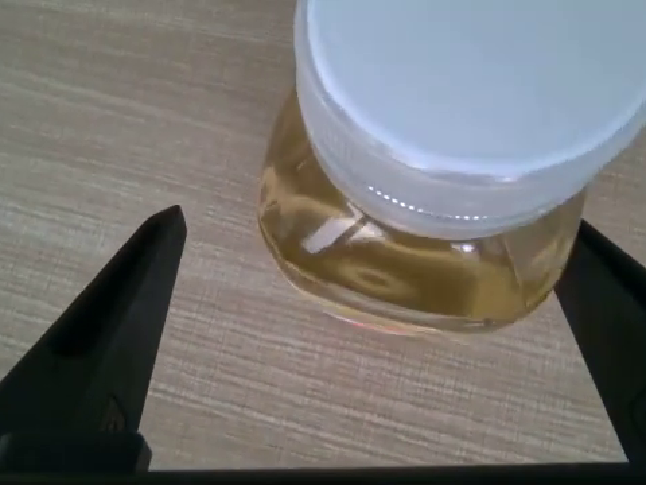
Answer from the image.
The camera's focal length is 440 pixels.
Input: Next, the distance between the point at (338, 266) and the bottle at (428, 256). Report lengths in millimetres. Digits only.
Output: 19
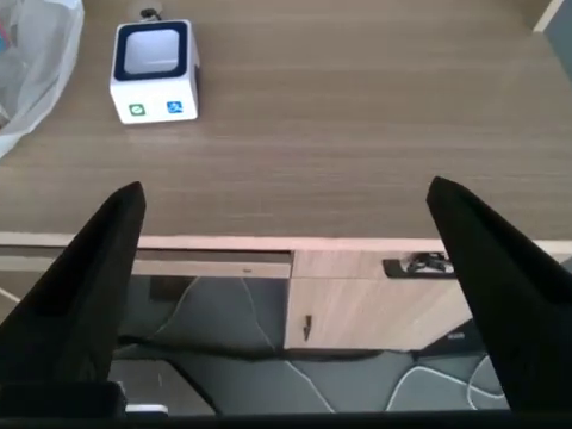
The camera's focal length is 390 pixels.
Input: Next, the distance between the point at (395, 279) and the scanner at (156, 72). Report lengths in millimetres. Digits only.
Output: 462
